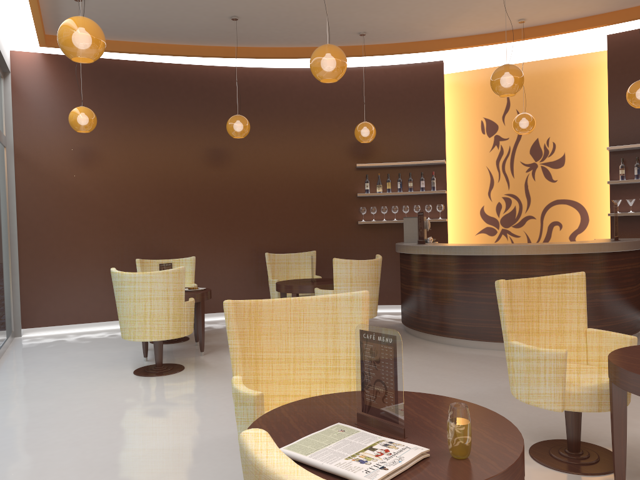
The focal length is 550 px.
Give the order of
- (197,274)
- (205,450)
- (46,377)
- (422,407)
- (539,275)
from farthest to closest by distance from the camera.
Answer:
(197,274) > (539,275) > (46,377) > (205,450) > (422,407)

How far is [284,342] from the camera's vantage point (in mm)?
2789

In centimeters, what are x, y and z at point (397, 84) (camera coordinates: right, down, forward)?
(119, -239, 851)

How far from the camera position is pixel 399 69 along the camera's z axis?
8498 millimetres

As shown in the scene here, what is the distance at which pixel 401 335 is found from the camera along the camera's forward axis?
6.74 metres

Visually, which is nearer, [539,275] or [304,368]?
[304,368]

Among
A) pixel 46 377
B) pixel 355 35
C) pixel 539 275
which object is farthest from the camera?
pixel 355 35

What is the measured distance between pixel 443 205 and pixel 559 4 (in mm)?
3007

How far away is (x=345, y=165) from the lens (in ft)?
28.2

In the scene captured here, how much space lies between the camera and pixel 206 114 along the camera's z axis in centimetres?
826

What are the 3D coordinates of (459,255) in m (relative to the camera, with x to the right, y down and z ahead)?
(1.49, 0.16, 5.95)

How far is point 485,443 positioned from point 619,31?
7689 millimetres

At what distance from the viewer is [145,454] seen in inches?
132

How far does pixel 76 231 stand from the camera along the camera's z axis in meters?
7.65

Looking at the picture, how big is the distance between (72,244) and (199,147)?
224 centimetres

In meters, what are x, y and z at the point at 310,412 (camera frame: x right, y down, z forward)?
(-0.03, 0.62, 1.98)

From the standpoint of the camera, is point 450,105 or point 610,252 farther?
point 450,105

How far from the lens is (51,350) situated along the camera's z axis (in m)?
6.43

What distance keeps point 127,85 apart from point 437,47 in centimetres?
447

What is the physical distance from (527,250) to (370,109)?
12.8 feet

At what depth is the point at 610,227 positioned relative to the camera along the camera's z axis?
26.7ft

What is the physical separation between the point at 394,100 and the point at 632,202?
142 inches

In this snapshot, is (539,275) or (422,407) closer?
(422,407)
